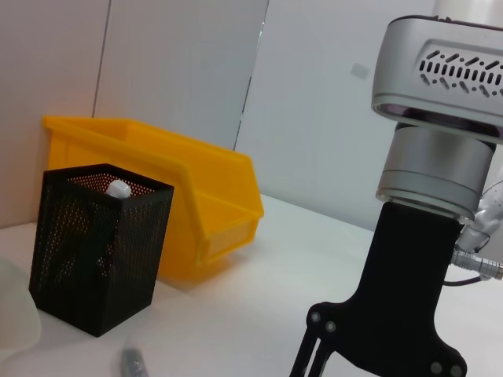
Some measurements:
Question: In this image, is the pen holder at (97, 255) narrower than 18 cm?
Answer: Yes

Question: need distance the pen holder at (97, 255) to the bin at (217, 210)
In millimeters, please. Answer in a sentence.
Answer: The actual distance between the pen holder at (97, 255) and the bin at (217, 210) is close to 236 mm.

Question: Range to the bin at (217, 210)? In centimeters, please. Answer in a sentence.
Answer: The range from the camera to the bin at (217, 210) is 57.4 cm.

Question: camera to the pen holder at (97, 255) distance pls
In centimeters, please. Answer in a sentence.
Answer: In camera coordinates, the pen holder at (97, 255) has a depth of 35.0 cm.

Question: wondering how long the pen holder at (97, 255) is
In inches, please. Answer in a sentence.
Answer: Physically, the pen holder at (97, 255) is about 5.4 in in length.

